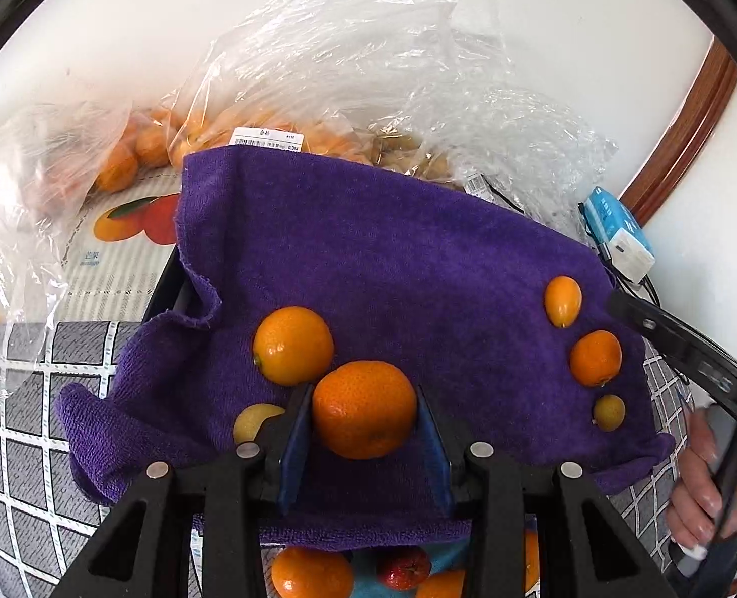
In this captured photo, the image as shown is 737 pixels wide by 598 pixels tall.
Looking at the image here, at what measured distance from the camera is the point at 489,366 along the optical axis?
0.561 feet

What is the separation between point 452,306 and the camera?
7.44 inches

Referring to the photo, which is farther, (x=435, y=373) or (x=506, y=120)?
(x=506, y=120)

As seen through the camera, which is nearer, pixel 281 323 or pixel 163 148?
pixel 281 323

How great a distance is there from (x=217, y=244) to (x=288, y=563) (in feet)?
0.48

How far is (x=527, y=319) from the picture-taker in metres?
0.20

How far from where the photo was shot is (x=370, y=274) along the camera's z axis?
0.18 m

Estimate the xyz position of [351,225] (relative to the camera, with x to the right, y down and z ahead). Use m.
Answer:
(-0.011, -0.048, 0.199)

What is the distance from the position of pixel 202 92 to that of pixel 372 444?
26.0 cm

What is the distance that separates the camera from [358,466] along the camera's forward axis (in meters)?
0.12

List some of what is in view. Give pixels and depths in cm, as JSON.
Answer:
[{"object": "round orange mandarin", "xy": [364, 409], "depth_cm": 9.8}, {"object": "blue cloth", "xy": [369, 572], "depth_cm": 9.4}, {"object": "purple terry towel", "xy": [369, 265], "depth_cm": 18.8}]

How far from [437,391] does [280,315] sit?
88 mm

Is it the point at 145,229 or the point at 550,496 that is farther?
the point at 145,229

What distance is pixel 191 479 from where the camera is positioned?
0.06 metres

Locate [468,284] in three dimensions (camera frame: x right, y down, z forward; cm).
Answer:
(6.9, -1.0, 20.6)

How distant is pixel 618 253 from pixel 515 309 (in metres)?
0.27

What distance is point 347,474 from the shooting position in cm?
11.7

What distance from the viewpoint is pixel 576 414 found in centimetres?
16.8
